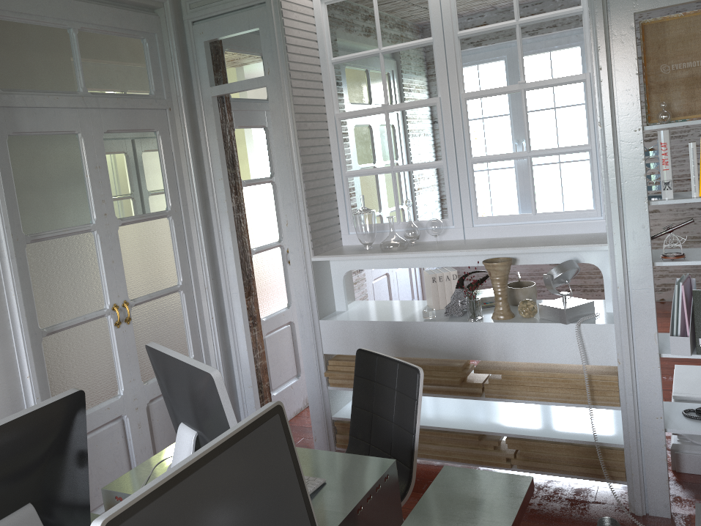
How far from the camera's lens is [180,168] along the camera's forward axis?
3.56m

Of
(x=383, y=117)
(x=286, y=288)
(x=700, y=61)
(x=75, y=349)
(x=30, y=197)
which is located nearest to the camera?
(x=700, y=61)

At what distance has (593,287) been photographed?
6.48 m

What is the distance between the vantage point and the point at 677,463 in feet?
10.5

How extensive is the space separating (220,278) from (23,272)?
1.22 m

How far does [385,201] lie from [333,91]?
2.24 feet

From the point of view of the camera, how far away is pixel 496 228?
331cm

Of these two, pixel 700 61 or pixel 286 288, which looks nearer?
pixel 700 61

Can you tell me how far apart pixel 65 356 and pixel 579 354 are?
2.30 m

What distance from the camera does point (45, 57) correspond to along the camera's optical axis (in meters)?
2.86

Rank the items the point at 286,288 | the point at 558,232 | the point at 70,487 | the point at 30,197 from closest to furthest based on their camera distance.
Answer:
the point at 70,487 < the point at 30,197 < the point at 558,232 < the point at 286,288

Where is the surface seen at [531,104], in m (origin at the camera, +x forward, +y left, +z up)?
(3.13, -0.88, 0.77)

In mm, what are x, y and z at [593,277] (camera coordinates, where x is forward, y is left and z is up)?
(6461, -2411, -139)

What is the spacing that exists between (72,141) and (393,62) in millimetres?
1658

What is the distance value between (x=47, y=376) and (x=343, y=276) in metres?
1.56

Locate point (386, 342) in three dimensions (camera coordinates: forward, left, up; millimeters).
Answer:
(3359, -184, -407)

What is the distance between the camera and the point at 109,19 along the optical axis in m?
3.14

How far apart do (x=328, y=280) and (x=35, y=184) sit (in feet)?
5.11

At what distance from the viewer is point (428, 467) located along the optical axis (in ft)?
11.7

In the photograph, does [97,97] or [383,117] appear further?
[383,117]

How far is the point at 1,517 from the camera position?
56.7 inches

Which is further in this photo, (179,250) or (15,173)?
(179,250)

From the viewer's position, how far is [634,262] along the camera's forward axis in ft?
8.93
